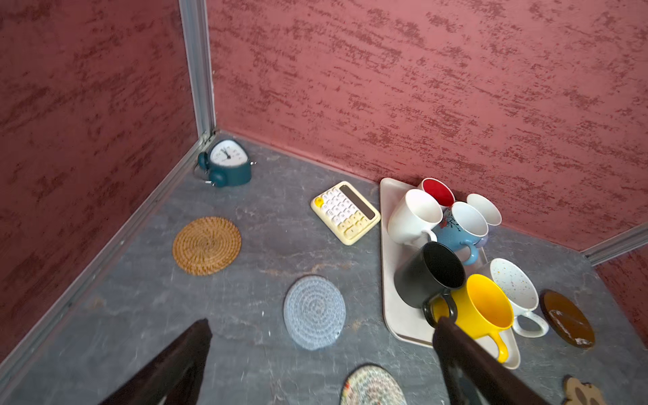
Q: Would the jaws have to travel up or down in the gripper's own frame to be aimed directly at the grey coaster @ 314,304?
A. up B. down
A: B. down
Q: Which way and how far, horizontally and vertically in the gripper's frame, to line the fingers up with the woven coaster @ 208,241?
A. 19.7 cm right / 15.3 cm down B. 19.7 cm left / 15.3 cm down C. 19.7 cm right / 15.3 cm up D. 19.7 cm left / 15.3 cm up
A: B. 19.7 cm left / 15.3 cm down
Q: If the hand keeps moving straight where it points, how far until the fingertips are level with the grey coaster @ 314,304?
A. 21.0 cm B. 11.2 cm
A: A. 21.0 cm
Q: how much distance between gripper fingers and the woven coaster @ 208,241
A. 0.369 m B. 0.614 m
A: A. 0.369 m
